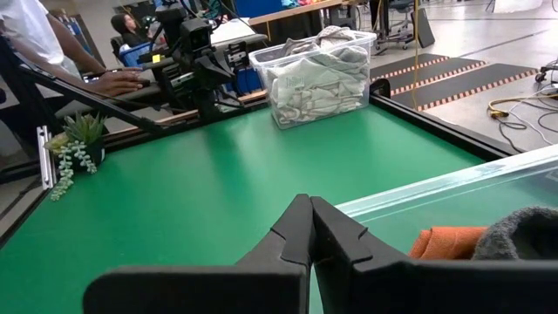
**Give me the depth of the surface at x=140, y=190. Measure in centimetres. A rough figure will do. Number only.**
52

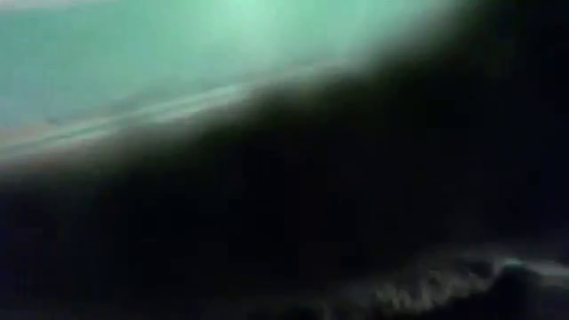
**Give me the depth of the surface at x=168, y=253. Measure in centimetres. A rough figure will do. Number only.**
8

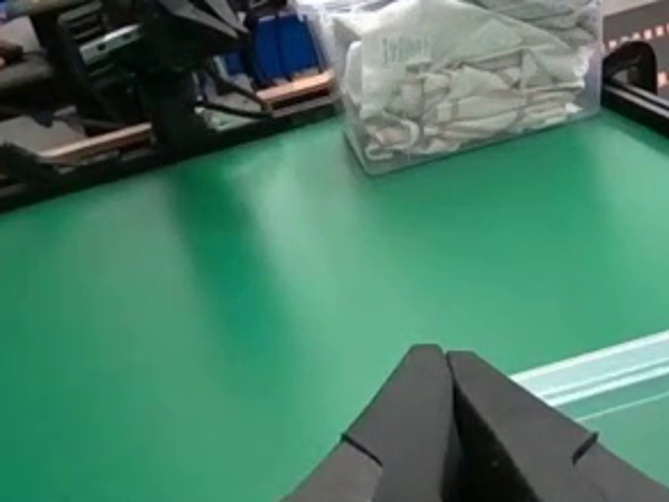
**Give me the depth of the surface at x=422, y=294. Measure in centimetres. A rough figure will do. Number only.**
46

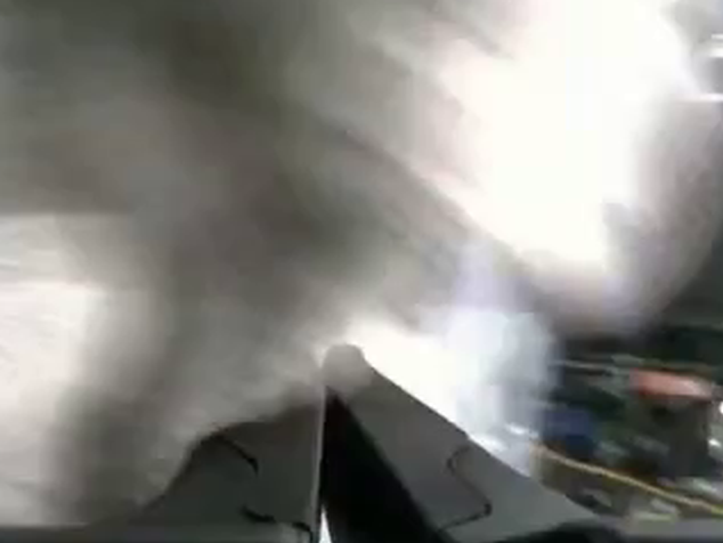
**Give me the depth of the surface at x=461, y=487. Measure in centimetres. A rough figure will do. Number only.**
7

